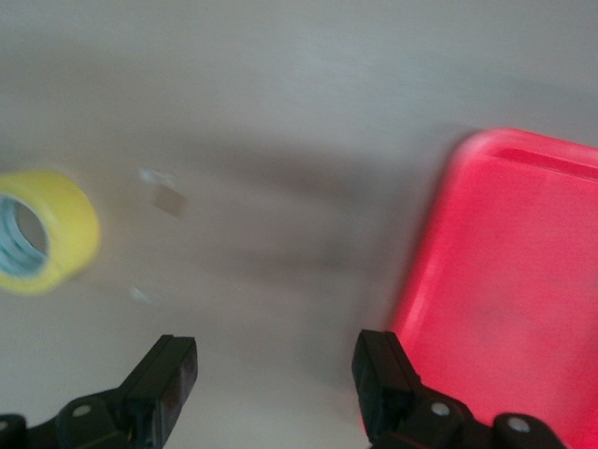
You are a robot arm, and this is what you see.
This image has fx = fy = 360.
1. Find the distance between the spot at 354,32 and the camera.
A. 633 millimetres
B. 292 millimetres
B.
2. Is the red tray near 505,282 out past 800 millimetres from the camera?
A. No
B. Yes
A.
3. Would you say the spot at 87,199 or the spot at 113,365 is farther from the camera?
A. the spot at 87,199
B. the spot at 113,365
B.
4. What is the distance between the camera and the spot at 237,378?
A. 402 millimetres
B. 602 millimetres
A.
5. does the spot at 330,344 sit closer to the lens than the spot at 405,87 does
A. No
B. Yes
A.
